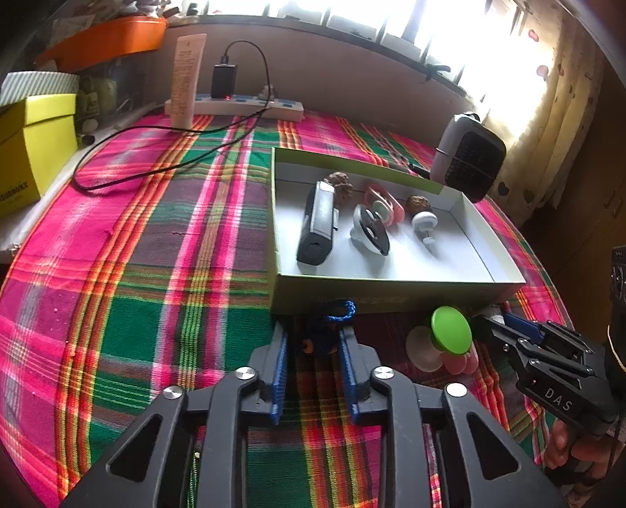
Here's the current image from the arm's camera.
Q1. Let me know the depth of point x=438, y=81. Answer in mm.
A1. 454

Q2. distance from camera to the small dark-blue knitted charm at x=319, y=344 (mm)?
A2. 116

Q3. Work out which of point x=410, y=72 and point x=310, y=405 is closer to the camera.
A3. point x=310, y=405

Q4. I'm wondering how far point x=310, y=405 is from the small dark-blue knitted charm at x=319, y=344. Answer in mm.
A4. 32

